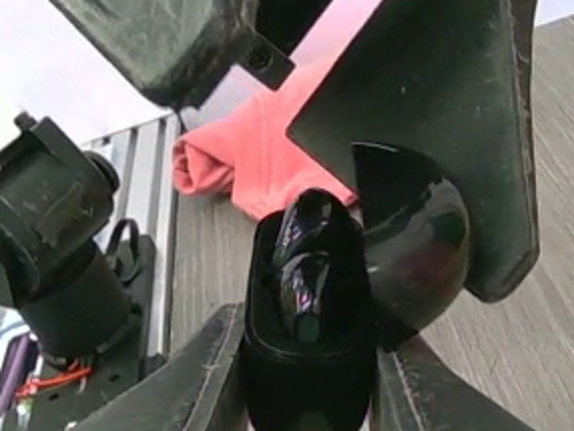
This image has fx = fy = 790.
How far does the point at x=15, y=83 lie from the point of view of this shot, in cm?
approximately 75.0 centimetres
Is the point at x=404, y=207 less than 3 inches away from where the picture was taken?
no
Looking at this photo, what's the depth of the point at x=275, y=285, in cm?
approximately 12.0 centimetres
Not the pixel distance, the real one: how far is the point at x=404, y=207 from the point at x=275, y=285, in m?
approximately 0.026 metres
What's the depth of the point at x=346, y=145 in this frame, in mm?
approximately 166 millimetres
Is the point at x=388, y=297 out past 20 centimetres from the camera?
no
